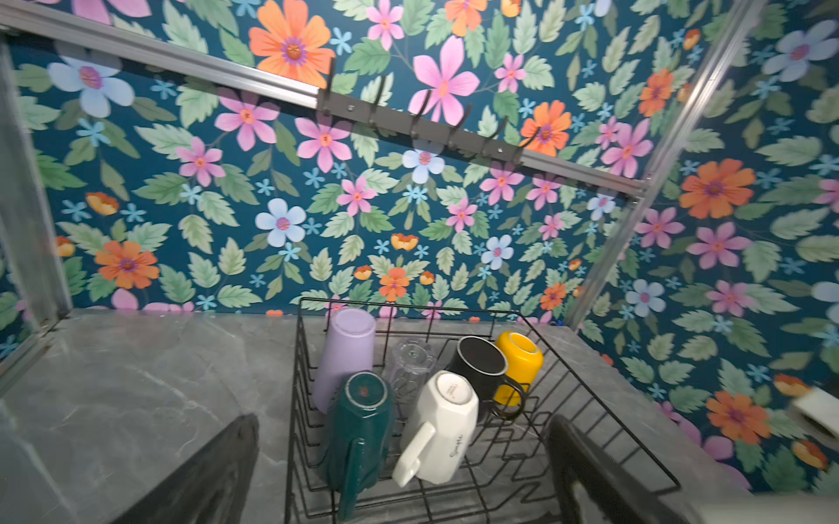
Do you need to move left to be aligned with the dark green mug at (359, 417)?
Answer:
Yes.
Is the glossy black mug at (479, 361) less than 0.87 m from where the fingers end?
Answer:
Yes.
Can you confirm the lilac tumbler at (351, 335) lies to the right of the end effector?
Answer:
No.
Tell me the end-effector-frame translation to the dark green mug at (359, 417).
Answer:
Left: 0.041 m, down: 0.178 m and forward: 0.143 m.
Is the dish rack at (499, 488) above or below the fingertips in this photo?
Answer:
Below.
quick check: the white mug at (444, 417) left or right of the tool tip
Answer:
Right.
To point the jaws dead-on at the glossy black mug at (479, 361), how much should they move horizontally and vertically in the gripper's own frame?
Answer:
Right: 0.117 m and down: 0.226 m.
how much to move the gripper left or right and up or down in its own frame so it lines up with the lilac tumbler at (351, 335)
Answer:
Left: 0.062 m and down: 0.154 m.
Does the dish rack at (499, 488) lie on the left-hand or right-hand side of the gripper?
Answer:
Right.
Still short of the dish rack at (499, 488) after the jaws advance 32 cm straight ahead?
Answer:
No.
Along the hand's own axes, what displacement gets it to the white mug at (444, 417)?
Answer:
Right: 0.051 m, down: 0.209 m and forward: 0.165 m.
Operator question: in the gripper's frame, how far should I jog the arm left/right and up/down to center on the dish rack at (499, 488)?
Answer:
Right: 0.140 m and down: 0.360 m.
